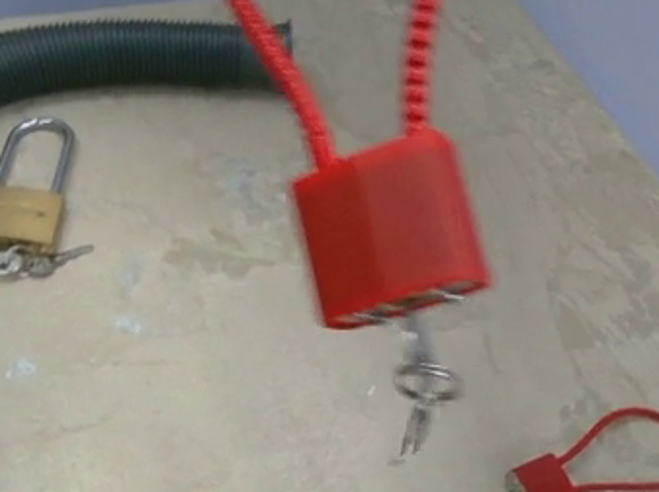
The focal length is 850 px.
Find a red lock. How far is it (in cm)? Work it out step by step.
Location: (386, 219)
Edges: (365, 148), (409, 310)
Size in pixels = √((409 - 365)² + (310 - 148)²) = 168 px
Physical size ≈ 3.2 cm
Distance from the camera = focal length × physical size / size in pixels = 850 × 3.2 / 168 = 16.2 cm
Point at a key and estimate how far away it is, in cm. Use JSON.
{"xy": [40, 264], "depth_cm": 55.5}
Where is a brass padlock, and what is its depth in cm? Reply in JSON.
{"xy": [12, 219], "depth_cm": 55.4}
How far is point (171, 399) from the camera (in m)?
0.520
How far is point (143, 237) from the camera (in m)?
0.587
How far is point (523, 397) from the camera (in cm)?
57.2
